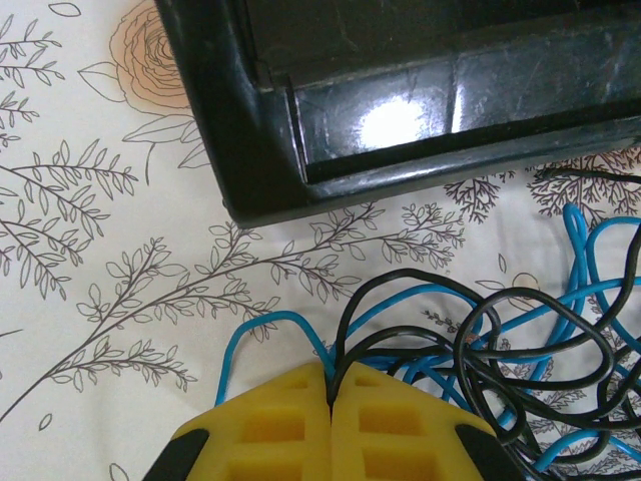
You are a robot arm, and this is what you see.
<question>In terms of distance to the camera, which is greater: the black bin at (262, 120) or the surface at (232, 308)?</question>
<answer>the surface at (232, 308)</answer>
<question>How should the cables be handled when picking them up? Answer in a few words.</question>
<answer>Lift slowly, avoid tightening tangles</answer>
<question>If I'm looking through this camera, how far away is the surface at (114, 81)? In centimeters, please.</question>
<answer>10.9 cm</answer>
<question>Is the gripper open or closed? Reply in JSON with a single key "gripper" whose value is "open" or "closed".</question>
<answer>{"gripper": "closed"}</answer>
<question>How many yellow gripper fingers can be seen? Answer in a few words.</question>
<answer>Two yellow fingers</answer>
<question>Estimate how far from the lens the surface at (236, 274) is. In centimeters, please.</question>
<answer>10.0 cm</answer>
